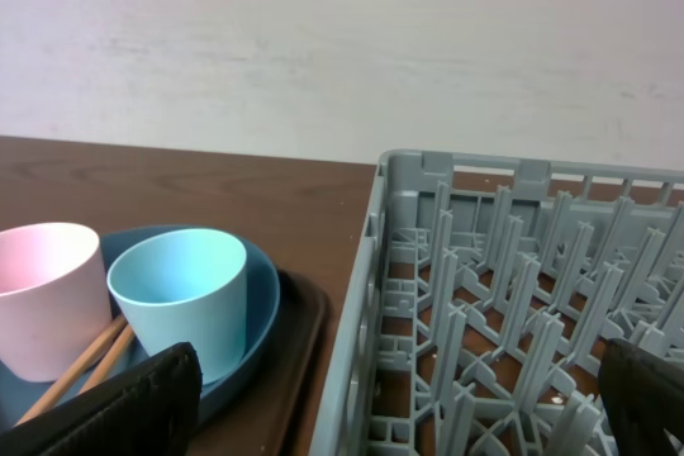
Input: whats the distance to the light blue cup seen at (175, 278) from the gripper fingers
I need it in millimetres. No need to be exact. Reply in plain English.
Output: Looks like 235 mm.
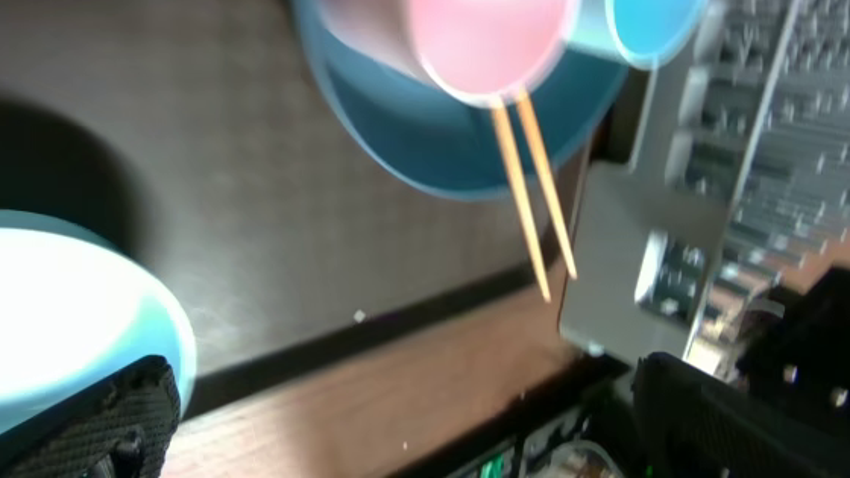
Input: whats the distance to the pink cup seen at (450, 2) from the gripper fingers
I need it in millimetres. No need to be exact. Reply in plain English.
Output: Looks like 167 mm.
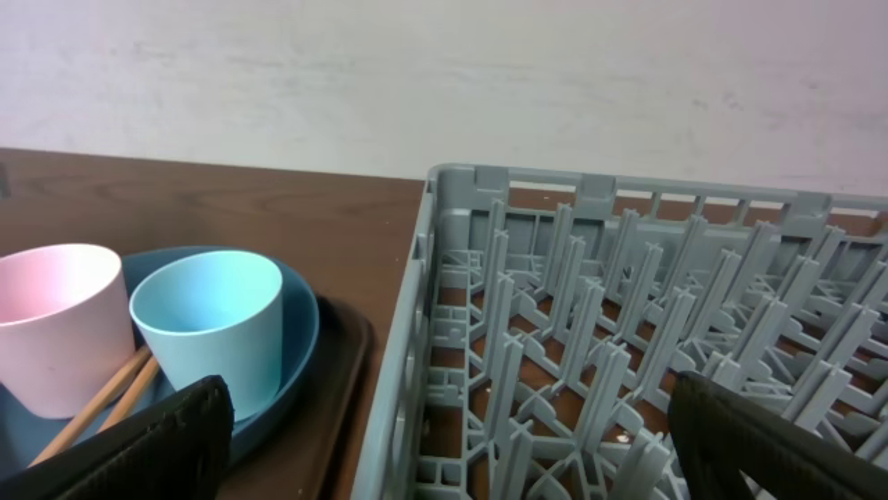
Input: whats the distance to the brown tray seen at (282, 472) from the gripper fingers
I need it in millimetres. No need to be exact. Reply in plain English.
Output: Looks like 195 mm.
